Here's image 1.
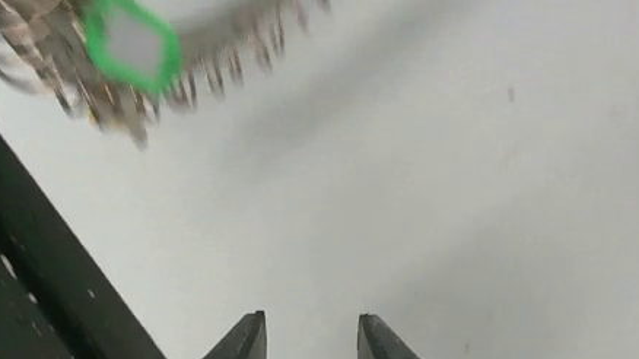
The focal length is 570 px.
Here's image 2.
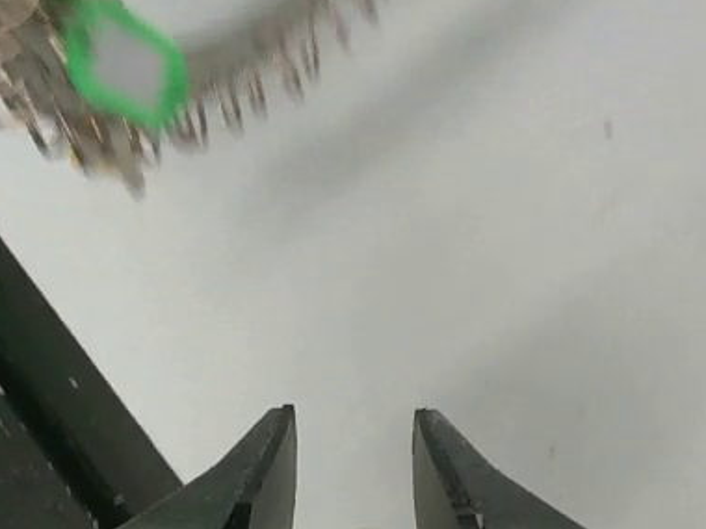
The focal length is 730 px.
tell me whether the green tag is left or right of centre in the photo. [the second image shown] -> left
